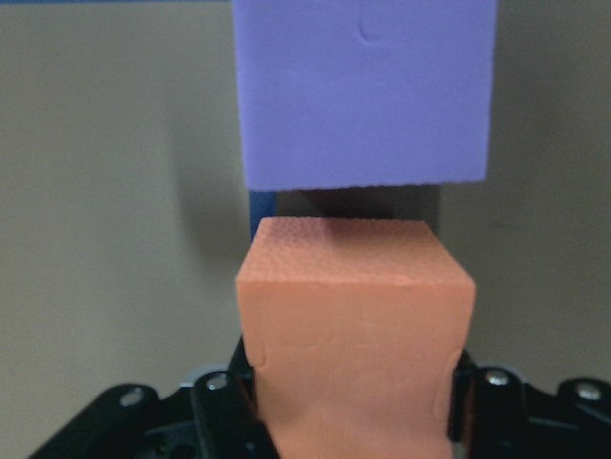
Prompt: distance camera the orange block at pixel x=355, y=326
Use centimeters. Roughly is fine. Leave out the unit.
Response: 11

Prompt: distance camera the purple block at pixel x=365, y=91
Use centimeters. Roughly is fine. Leave out the unit.
Response: 10

Prompt: distance camera point x=474, y=113
Use centimeters. Roughly is fine. Leave out the unit.
Response: 10

